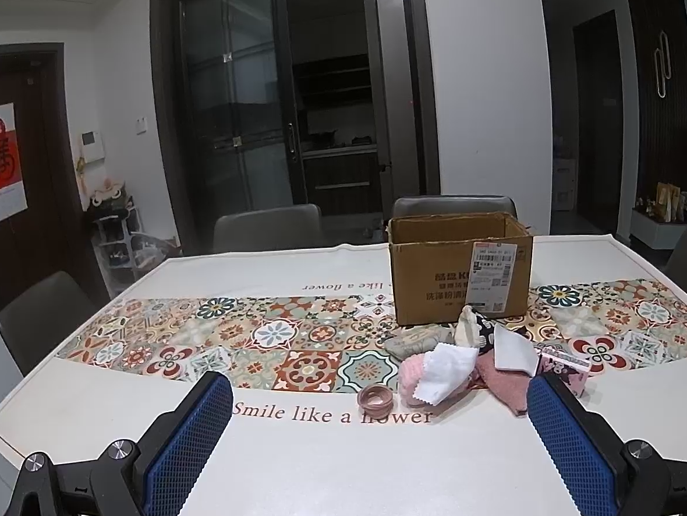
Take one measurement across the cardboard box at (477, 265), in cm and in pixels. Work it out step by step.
Actual size ≈ 23.2 cm
Edges: (391, 272), (531, 262)
Apparent size = √((531 - 391)² + (272 - 262)²) = 140 px
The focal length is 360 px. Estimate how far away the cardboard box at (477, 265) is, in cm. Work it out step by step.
Distance = focal length · actual size / apparent size = 360 · 23.2 / 140 = 59.7 cm
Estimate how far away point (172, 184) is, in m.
1.84
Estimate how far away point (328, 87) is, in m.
3.47
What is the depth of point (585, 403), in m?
0.39
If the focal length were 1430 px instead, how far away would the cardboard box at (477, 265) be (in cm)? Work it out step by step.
Distance = focal length · actual size / apparent size = 1430 · 23.2 / 140 = 237.0 cm
